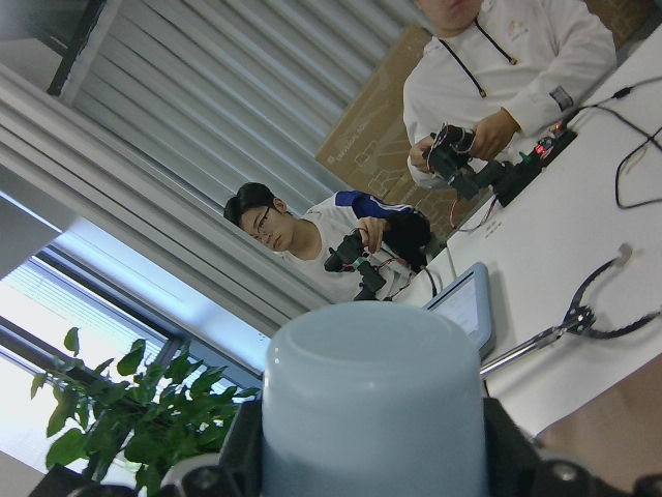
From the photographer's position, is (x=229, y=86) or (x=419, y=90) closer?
(x=419, y=90)

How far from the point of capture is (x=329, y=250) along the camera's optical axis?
5.163ft

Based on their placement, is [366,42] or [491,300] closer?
[491,300]

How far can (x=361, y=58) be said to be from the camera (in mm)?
3077

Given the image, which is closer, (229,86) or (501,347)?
(501,347)

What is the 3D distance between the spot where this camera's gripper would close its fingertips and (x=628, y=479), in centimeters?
36.4

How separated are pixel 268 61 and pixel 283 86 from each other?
0.594 ft

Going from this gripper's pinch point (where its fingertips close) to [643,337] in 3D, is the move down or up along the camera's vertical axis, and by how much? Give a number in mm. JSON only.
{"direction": "down", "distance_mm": 46}

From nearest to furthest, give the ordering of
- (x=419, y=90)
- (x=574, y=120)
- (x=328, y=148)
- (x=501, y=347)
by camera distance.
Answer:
(x=501, y=347) → (x=574, y=120) → (x=419, y=90) → (x=328, y=148)

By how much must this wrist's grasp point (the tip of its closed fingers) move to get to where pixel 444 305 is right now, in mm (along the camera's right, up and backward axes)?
(202, -53, -764)

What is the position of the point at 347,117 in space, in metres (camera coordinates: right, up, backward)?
(0.081, 0.762, -2.799)

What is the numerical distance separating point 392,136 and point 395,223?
4.834 feet

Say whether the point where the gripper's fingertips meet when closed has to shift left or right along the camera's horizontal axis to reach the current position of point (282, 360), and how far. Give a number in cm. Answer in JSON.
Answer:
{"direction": "left", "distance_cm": 2.4}

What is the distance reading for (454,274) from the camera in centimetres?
103.9

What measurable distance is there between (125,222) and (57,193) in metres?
0.058

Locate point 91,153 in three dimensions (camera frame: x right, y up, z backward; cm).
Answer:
(-18.8, 7.4, -37.3)

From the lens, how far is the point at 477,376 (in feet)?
0.400

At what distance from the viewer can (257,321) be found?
0.432 meters

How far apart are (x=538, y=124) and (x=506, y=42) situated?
24.9cm

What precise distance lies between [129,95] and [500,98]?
285.2cm

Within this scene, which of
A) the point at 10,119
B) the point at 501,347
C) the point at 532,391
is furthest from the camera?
the point at 501,347

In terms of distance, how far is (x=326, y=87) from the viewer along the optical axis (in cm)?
316.2

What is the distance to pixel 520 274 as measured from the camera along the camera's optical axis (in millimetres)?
833

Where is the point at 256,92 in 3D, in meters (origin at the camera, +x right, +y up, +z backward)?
(-0.515, 1.041, -3.216)

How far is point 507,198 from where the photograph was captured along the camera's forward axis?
102.9 centimetres

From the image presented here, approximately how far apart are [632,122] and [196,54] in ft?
9.621

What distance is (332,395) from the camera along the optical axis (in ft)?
0.349
